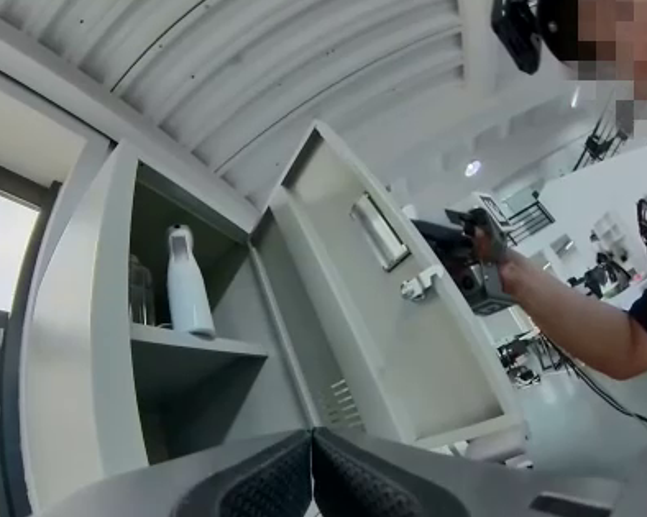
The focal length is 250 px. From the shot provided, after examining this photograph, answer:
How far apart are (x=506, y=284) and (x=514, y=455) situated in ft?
6.174

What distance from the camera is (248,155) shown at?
4.863 ft

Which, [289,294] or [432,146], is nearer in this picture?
[289,294]

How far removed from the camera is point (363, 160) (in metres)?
1.704

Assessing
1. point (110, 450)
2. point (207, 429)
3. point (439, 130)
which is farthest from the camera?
point (439, 130)

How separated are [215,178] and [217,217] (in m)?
1.231

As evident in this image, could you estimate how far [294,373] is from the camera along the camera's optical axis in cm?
33.8

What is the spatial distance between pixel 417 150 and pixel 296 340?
170.6cm

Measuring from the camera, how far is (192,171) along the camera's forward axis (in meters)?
1.217

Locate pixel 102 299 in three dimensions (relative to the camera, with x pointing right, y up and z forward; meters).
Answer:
(-0.160, -0.022, 0.141)

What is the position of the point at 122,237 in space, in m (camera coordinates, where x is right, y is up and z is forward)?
(-0.181, 0.028, 0.191)

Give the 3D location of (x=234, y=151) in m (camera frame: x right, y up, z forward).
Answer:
(-0.517, 0.650, 1.422)

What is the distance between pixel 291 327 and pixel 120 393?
10.88 inches

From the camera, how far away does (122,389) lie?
0.376 ft

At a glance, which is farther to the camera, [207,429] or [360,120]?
[360,120]

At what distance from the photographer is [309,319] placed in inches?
14.32

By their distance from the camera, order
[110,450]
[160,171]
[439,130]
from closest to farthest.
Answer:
[110,450] → [160,171] → [439,130]

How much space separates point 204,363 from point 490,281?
0.390 m

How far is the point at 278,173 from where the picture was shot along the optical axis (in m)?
1.679

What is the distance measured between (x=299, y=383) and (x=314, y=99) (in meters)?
1.517

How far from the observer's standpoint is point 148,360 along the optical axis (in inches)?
9.32

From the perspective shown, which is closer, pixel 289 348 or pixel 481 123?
pixel 289 348

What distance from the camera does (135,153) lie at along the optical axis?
28.2cm
